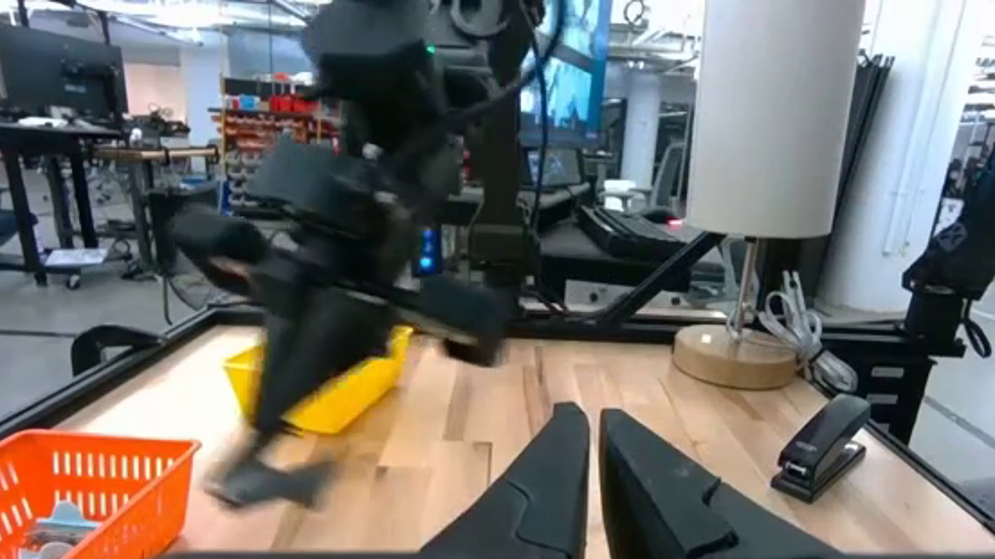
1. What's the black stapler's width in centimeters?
4.6 cm.
